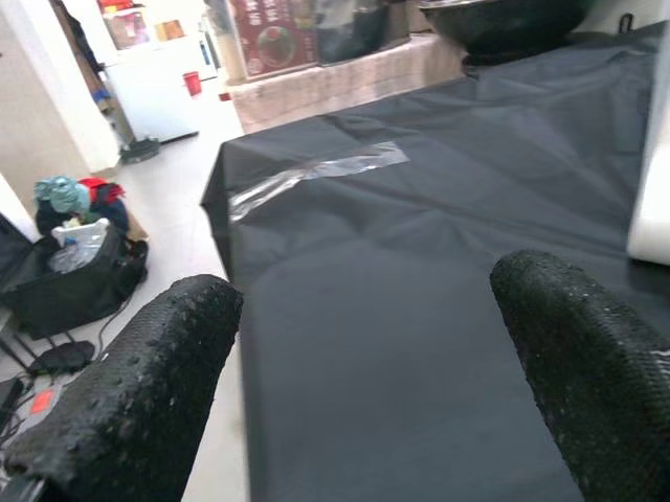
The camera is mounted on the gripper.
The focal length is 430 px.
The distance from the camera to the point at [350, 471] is 153mm.
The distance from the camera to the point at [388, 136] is 457mm.
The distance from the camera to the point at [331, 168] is 408mm.
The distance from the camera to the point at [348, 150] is 443mm.
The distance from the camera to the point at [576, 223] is 256mm.
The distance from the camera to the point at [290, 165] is 438mm.
